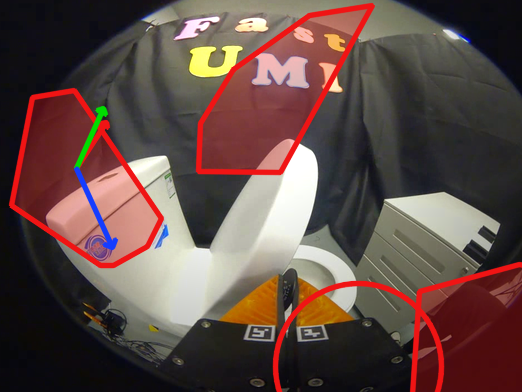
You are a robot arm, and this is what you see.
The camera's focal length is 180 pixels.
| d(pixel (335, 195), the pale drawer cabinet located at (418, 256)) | 924 mm |
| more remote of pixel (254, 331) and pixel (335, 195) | pixel (335, 195) |
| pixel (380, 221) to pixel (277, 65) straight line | 1109 mm |
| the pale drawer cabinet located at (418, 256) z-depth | 303 mm |
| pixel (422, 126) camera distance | 604 mm |
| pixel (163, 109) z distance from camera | 797 mm |
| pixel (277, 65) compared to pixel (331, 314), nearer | pixel (331, 314) |
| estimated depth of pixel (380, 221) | 453 mm |
